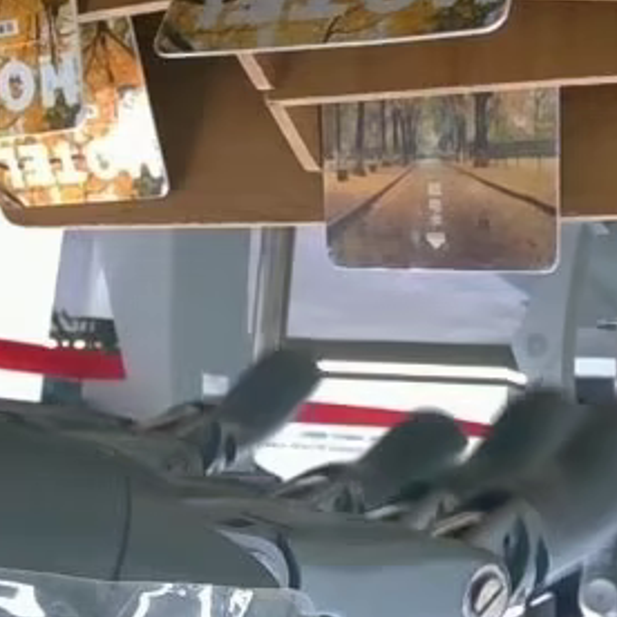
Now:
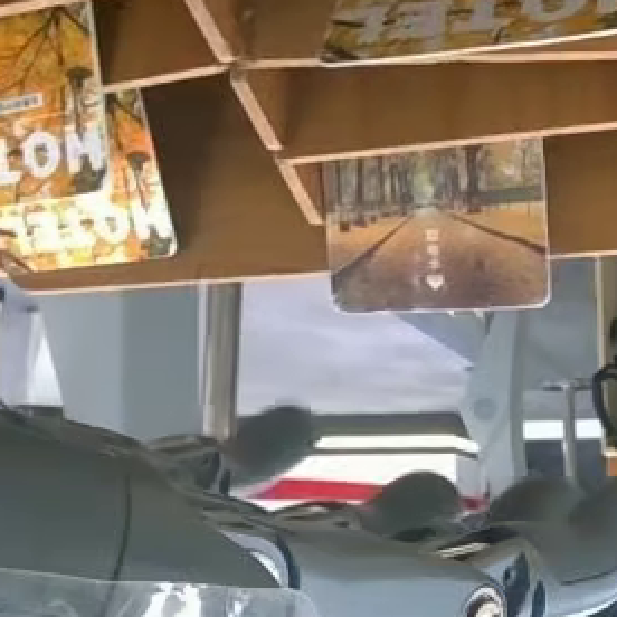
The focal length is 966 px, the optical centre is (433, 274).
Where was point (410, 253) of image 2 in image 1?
[410, 207]
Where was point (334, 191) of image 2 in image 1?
[332, 136]
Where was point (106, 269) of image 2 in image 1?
[97, 207]
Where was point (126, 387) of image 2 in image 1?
[175, 309]
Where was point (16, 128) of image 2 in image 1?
out of view
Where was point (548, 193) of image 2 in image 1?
[562, 148]
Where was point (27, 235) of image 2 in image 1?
[19, 168]
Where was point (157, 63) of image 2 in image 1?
out of view
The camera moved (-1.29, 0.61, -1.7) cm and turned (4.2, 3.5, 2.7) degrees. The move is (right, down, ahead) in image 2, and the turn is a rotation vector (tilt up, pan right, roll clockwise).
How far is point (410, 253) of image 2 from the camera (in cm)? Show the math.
Match in image 1: (410, 207)
Lens distortion: small
Corrected for the turn = (410, 207) rotated by (-4.2, -3.5, -2.7) degrees = (349, 280)
Shift in x = 349 - 410 = -61 px
Pixels from centre = 349 - 433 = -84 px
Depth = (focal length · move right - pixels from centre · move ahead) / shift = (966 · (-1.29) - (-84) · (-1.7)) / (-61) = (-1246.14 - 142.8) / (-61) = -1388.94 / (-61) = 22.8 cm
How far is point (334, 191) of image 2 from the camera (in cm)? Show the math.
Match in image 1: (332, 136)
Lens distortion: small
Corrected for the turn = (332, 136) rotated by (-4.2, -3.5, -2.7) degrees = (268, 213)
Shift in x = 268 - 334 = -66 px
Pixels from centre = 268 - 433 = -165 px
Depth = (focal length · move right - pixels from centre · move ahead) / shift = (966 · (-1.29) - (-165) · (-1.7)) / (-66) = (-1246.14 - 280.5) / (-66) = -1526.64 / (-66) = 23.1 cm
